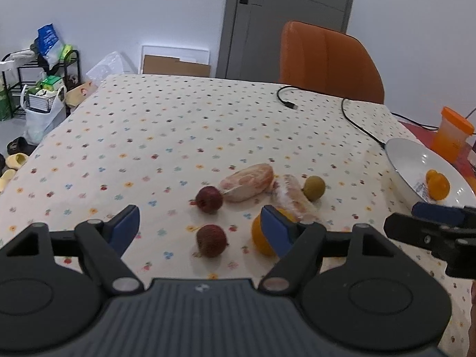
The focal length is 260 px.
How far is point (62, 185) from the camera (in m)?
0.233
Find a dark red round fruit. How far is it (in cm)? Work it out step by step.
Position in the image: (210, 236)
Edge pixels: (197, 245), (226, 235)
Size in pixels = sqrt((226 - 197)^2 + (245 - 235)^2) = 31 px
Actual size: about 2.3 cm
Distance from the camera = focal length * actual size / size in pixels = 260 * 2.3 / 31 = 19.3 cm
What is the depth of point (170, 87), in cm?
47.7
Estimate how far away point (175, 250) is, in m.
0.193
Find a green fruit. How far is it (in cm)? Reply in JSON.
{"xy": [314, 186], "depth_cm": 25.0}
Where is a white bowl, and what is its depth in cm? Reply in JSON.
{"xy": [410, 158], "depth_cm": 32.4}
